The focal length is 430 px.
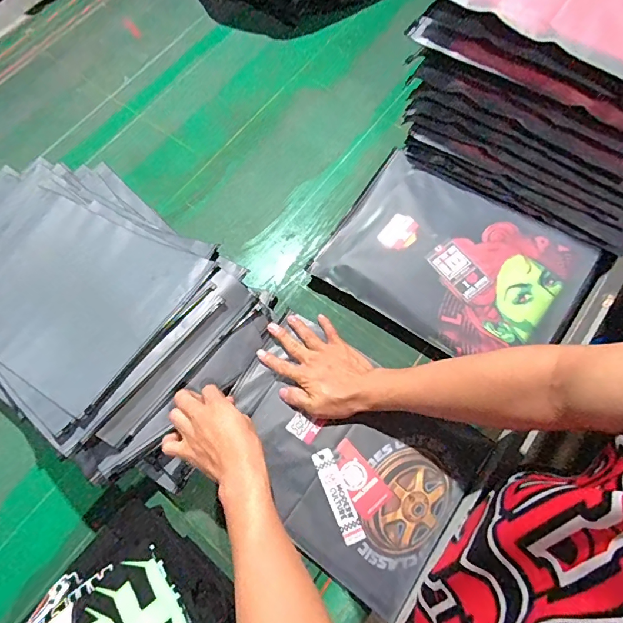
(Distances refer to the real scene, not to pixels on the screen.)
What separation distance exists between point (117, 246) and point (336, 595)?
1.911ft

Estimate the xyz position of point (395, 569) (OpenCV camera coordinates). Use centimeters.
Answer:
(10.1, 31.2, 50.9)

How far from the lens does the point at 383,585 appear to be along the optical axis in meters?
0.508

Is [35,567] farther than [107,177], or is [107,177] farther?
[107,177]

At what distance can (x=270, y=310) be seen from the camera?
24.94 inches

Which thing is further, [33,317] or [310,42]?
[310,42]

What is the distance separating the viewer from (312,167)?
755 mm

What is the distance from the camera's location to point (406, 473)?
1.789 ft

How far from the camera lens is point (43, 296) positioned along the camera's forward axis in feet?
2.161

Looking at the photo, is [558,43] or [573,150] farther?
[573,150]

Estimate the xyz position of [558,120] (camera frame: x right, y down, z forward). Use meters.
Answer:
(0.299, -0.231, 0.514)

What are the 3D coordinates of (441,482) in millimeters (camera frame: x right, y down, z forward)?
(168, 220, 545)

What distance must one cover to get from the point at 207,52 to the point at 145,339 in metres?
0.617

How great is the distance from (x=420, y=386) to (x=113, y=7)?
104.8cm

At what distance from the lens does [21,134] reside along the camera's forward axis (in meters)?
0.812

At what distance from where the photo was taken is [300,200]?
28.42 inches

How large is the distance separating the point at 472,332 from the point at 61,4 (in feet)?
3.815

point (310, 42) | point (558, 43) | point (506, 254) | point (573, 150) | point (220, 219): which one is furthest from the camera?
point (310, 42)

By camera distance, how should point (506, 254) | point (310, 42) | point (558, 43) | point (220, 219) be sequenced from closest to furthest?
point (558, 43)
point (506, 254)
point (220, 219)
point (310, 42)

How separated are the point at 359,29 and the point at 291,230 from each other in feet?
1.487

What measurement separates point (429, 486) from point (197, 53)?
87.8cm

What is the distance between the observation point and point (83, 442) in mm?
491

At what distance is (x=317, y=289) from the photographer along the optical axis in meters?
0.659
